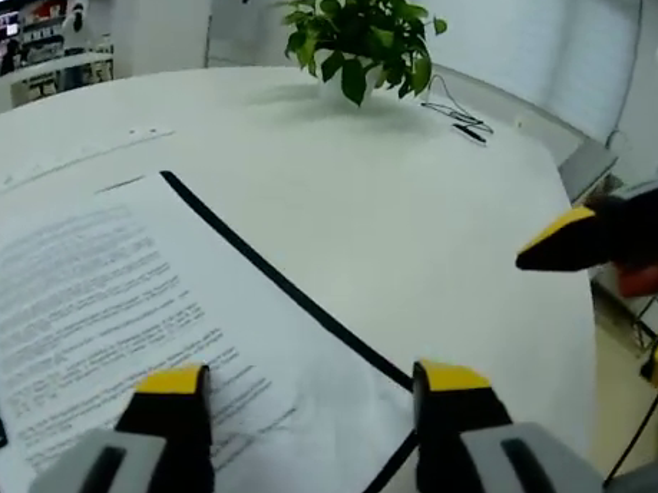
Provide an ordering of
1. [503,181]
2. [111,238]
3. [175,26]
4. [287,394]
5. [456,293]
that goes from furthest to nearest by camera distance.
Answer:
[175,26], [503,181], [456,293], [111,238], [287,394]

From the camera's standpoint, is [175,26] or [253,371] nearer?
[253,371]

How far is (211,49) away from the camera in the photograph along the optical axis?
289.6 centimetres

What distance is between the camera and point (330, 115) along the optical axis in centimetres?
56.8

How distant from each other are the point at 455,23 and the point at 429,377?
2362 millimetres

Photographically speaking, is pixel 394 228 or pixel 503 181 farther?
pixel 503 181

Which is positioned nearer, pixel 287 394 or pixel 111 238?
pixel 287 394

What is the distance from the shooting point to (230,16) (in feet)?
7.94

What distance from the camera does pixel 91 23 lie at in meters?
3.38

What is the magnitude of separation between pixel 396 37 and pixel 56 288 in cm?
64.9

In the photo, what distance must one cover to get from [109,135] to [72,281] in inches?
12.11

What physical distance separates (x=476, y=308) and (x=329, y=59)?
566 mm

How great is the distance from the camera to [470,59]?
1.66 meters

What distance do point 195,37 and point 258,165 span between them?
2790 millimetres

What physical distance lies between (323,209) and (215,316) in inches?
6.13

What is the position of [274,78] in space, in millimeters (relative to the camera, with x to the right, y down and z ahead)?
(-170, -540, 853)

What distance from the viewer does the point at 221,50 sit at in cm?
282.1

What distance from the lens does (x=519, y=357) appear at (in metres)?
0.18

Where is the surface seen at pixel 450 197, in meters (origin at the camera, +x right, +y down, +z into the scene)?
(0.160, -0.063, 0.370)

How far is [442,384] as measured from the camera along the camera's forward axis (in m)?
0.09

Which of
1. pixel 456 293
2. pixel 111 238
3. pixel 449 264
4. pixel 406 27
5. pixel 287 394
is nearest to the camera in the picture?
pixel 287 394

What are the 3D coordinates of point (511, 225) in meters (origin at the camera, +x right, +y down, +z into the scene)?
(0.242, -0.024, 0.349)

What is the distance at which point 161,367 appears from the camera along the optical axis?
0.410ft
